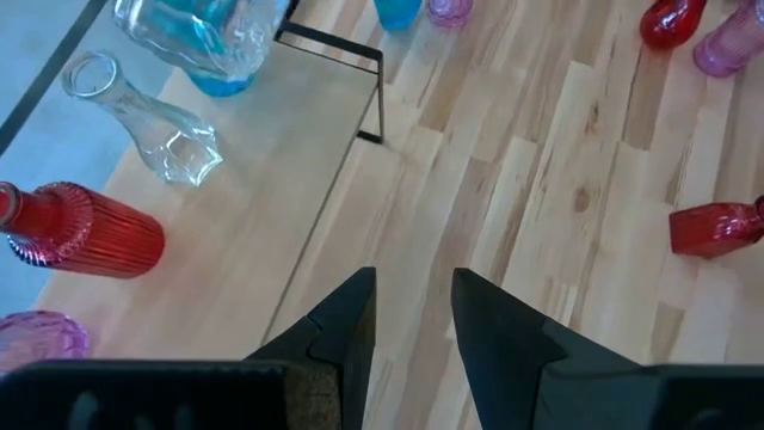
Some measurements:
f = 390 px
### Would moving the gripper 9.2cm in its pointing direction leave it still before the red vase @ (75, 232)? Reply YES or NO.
YES.

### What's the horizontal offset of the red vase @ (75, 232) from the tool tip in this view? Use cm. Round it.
Close to 21cm left.

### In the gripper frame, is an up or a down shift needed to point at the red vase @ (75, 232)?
It's down in the gripper's frame.

